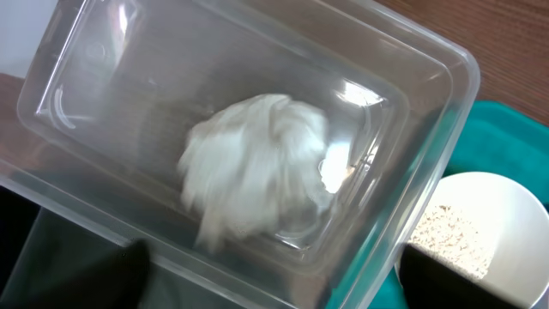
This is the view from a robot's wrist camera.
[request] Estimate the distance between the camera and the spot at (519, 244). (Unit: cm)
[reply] 22.3 centimetres
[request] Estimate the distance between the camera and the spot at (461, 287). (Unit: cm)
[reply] 6.4 centimetres
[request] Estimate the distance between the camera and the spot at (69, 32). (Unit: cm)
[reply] 25.3 centimetres
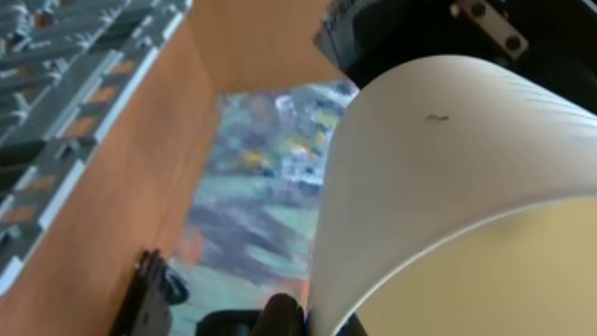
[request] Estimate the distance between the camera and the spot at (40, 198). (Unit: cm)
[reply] 39.3 centimetres
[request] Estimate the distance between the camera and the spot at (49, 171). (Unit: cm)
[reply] 41.8 centimetres
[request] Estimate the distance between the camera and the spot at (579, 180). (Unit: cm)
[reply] 7.5 centimetres
